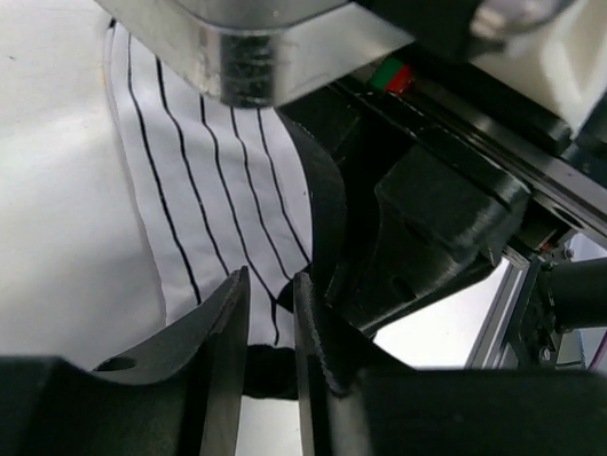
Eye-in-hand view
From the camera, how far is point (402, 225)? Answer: 0.096 m
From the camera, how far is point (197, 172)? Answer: 0.200 m
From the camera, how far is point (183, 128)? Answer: 0.200 m
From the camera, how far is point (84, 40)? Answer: 0.176 m
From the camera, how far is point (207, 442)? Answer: 0.095 m
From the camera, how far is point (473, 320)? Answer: 0.348 m
